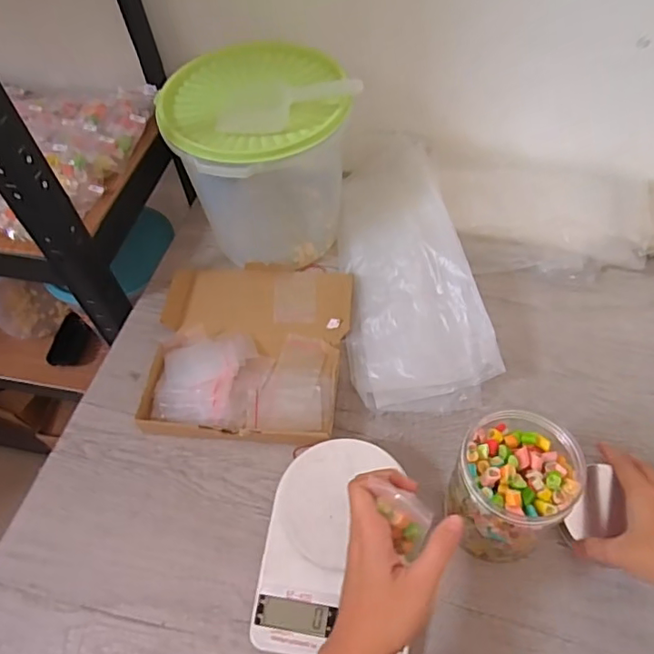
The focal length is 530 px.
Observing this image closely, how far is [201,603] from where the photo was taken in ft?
1.536

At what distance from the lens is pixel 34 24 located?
77.7 cm

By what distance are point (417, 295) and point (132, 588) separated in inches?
16.05

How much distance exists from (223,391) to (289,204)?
27.0 cm

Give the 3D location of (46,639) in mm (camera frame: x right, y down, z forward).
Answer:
(-244, 271, 463)

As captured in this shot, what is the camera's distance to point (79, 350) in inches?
38.06

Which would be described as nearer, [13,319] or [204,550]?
[204,550]

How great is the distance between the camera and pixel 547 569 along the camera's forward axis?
0.465 m

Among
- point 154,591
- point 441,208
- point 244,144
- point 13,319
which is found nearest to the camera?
point 154,591

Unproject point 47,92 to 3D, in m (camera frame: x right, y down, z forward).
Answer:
(-0.427, -0.359, 0.814)

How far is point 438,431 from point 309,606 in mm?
207

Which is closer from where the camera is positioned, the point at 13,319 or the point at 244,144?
the point at 244,144

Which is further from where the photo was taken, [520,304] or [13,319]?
[13,319]

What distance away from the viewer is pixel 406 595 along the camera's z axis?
0.338 meters

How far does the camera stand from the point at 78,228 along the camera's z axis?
1.962 feet

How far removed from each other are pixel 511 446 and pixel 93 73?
828 mm

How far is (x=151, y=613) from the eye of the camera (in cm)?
46.9

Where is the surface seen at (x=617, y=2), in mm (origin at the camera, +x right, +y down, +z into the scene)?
(359, -401, 659)

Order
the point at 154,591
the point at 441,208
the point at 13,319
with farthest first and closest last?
the point at 13,319 > the point at 441,208 > the point at 154,591

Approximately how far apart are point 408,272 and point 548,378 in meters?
0.192

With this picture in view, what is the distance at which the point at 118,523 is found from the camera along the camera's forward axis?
1.697 ft

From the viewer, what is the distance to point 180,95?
1.951 feet

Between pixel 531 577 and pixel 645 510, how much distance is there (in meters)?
0.113
